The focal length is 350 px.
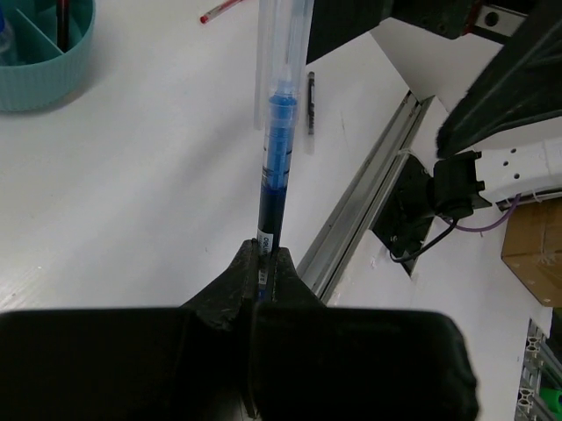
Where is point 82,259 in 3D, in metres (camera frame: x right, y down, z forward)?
(-0.190, 0.044, 0.327)

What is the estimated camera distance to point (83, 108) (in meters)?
0.356

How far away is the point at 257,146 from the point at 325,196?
127mm

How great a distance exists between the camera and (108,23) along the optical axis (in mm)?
388

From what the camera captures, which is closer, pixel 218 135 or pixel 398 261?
pixel 218 135

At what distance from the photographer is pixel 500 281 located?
741 millimetres

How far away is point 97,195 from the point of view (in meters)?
0.346

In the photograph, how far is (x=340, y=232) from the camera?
1.704 ft

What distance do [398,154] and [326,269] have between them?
0.289 m

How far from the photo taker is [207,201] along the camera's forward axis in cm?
41.0

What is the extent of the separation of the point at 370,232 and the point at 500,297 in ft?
1.331

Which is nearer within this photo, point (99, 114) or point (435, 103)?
point (99, 114)

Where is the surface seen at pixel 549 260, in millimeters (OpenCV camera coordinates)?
(547, 95, 695)

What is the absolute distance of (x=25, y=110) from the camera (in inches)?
12.85

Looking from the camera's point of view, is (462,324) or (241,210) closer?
(241,210)

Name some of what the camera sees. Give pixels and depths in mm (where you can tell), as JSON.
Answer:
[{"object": "teal organizer", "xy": [53, 70], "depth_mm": 273}, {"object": "red pen", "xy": [219, 10]}, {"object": "blue pen", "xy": [277, 132], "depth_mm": 109}, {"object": "black pen", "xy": [310, 101], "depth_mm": 535}]

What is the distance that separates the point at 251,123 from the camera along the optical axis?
1.537 ft

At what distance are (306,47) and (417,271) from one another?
1.842 feet
